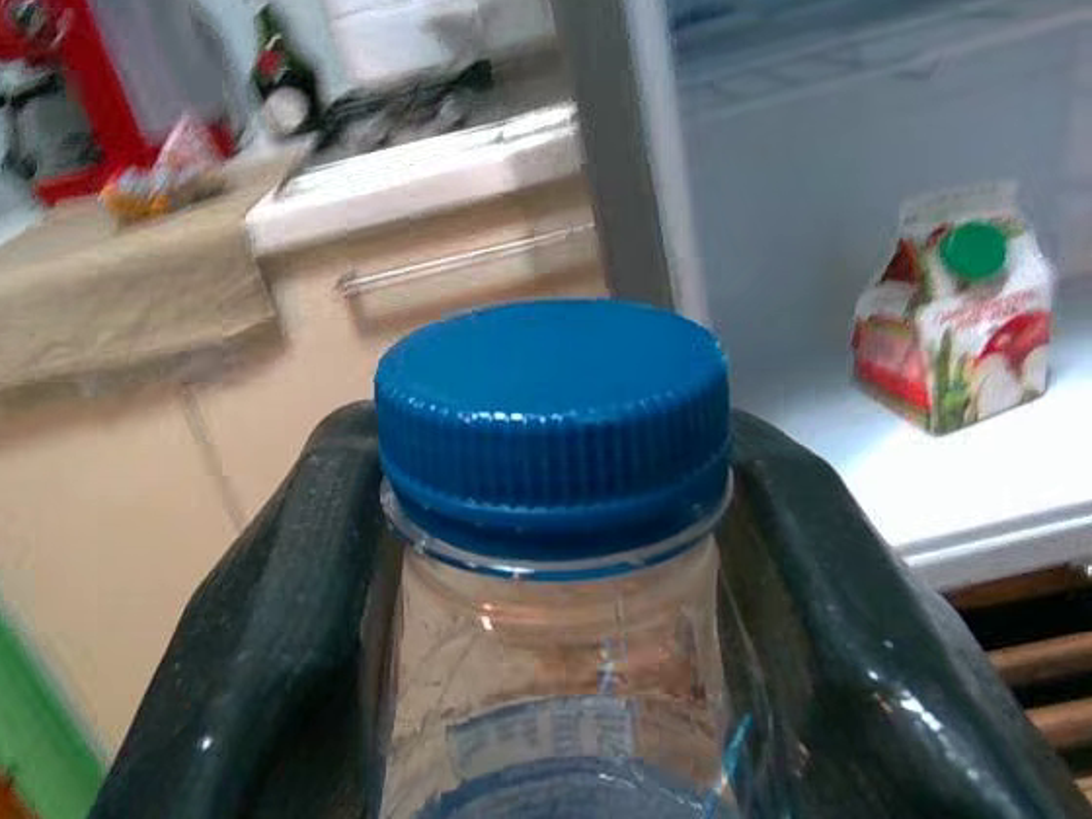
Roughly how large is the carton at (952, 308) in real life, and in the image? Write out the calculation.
True span ≈ 12.2 cm
Edge pixels: (944, 432), (961, 187)
Apparent span = sqrt((961 - 944)^2 + (432 - 187)^2) = 246 px
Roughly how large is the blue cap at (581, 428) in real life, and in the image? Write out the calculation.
True span ≈ 3.0 cm
Edge pixels: (380, 438), (729, 422)
Apparent span = sqrt((729 - 380)^2 + (438 - 422)^2) = 349 px
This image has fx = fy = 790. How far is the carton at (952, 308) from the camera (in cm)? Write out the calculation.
Distance from the camera = focal length * true span / apparent span = 790 * 12.2 / 246 = 39.2 cm
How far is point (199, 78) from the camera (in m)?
1.043
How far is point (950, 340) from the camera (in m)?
0.385
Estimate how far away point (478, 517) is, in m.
0.062
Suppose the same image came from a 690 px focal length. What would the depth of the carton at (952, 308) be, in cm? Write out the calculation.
Distance from the camera = focal length * true span / apparent span = 690 * 12.2 / 246 = 34.2 cm
